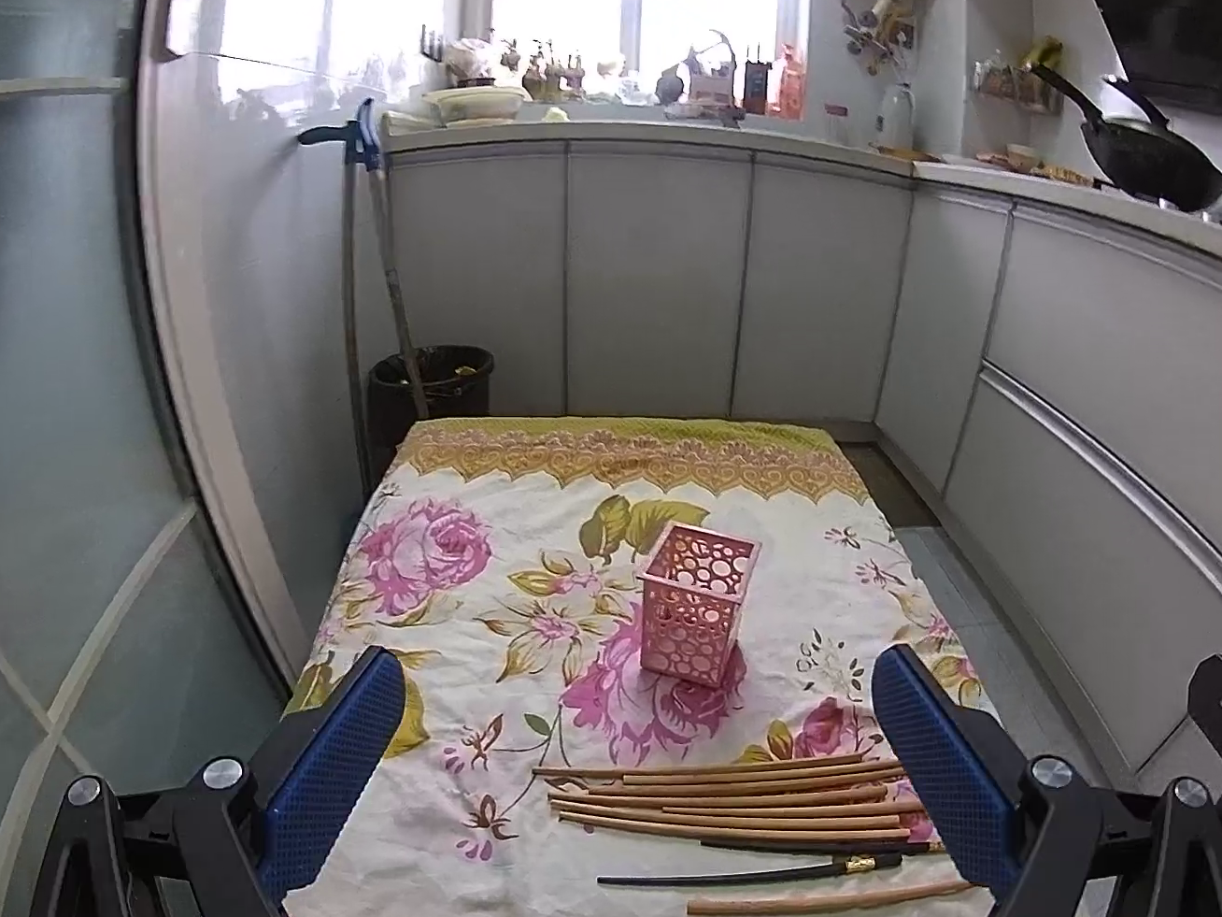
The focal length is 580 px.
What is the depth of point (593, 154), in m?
1.07
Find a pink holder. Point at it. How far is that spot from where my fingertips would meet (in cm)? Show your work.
Where the fingertips would meet: at (641, 643), depth: about 13.1 cm
Pink holder: at (686, 630), depth: about 42.3 cm
Ahead = object depth - fingertip depth = 42.3 - 13.1 = 29.2 cm
Right of the fingertips: about 3.3 cm
Down from the fingertips: about 6.8 cm
Total distance = sqrt(ahead^2 + right^2 + down^2) = sqrt(29.2^2 + 3.3^2 + 6.8^2) = 30.2 cm
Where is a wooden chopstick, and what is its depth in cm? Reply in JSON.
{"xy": [810, 904], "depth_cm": 27.8}
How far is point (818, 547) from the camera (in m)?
0.61
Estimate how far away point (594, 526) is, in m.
0.62
